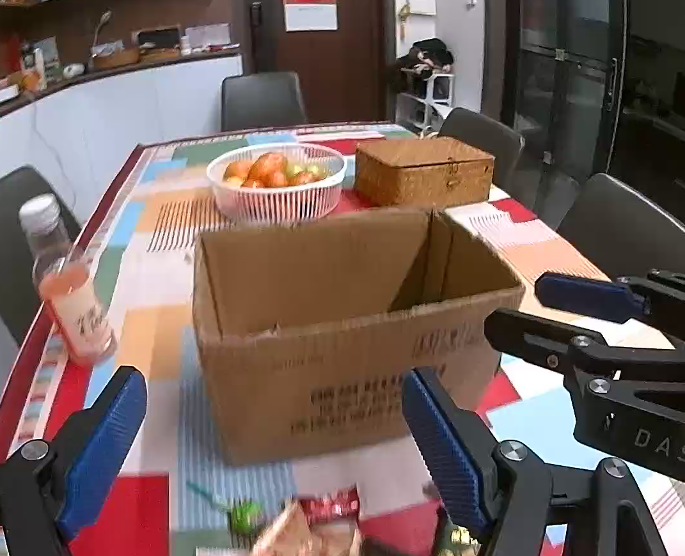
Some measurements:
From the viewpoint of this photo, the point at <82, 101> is 60.2 in away.
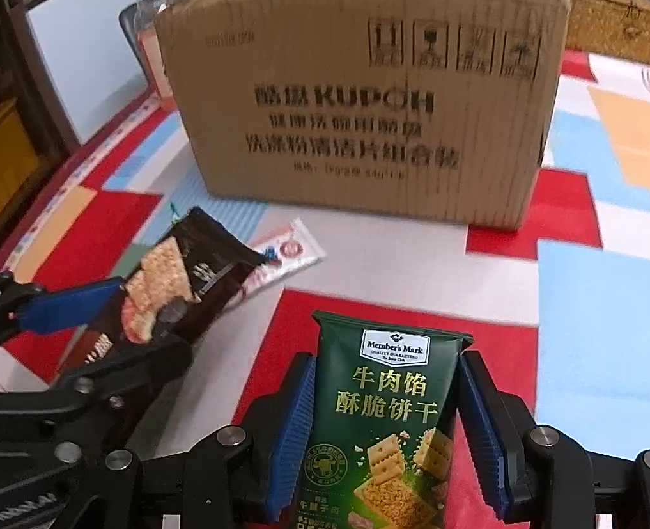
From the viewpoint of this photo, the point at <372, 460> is 4.0 in away.
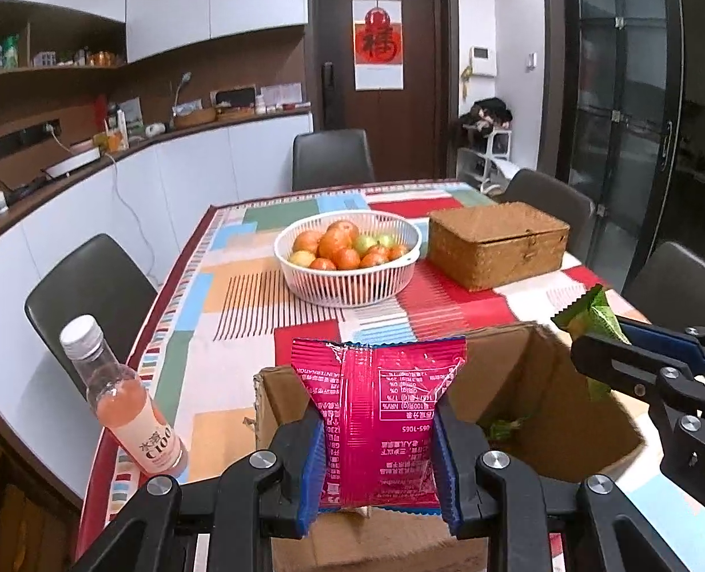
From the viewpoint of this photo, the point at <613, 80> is 43.4 in away.
